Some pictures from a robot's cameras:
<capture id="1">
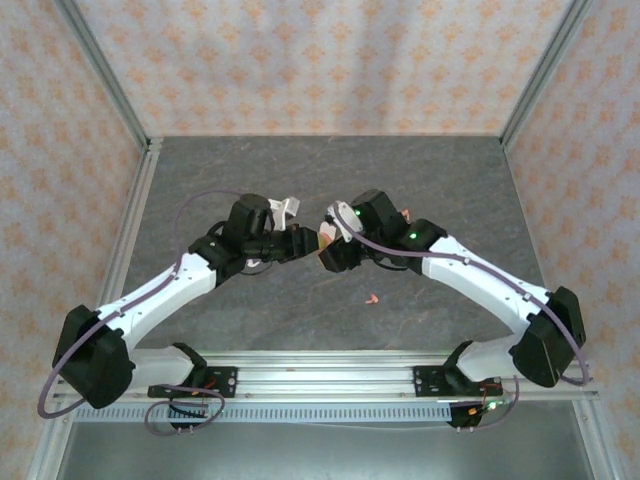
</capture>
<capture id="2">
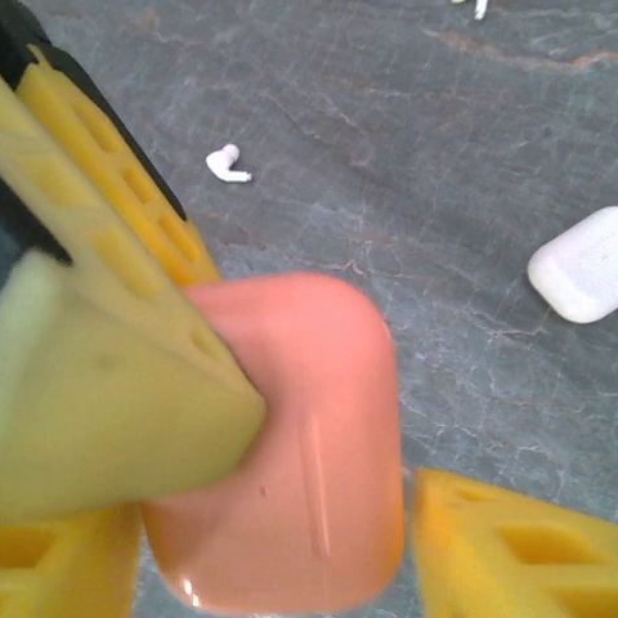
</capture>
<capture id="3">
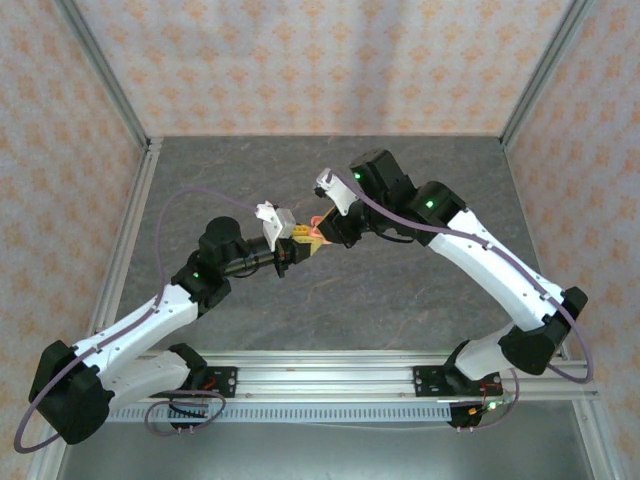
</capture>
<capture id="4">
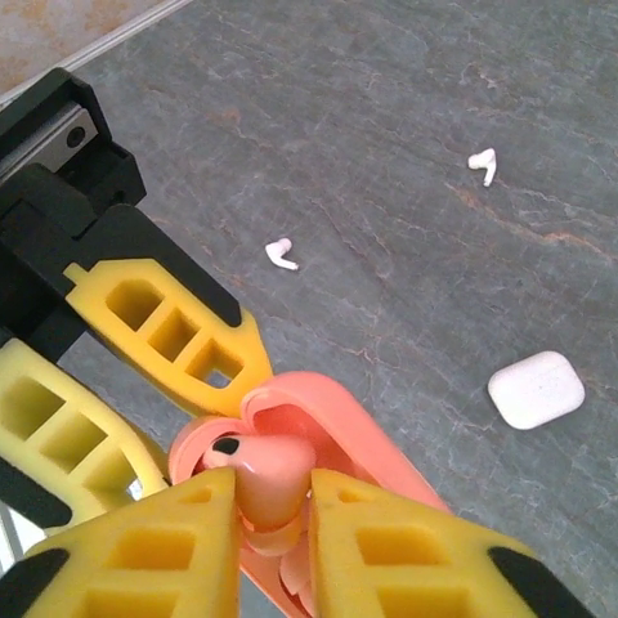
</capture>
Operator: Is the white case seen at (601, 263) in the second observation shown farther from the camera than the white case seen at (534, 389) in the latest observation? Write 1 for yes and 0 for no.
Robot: 0
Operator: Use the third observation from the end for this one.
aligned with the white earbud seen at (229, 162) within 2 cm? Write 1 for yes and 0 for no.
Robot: 0
